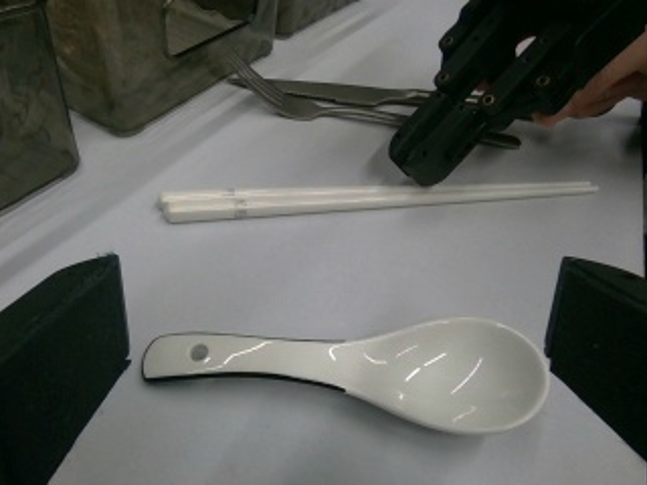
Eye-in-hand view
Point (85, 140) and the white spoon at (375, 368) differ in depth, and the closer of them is the white spoon at (375, 368).
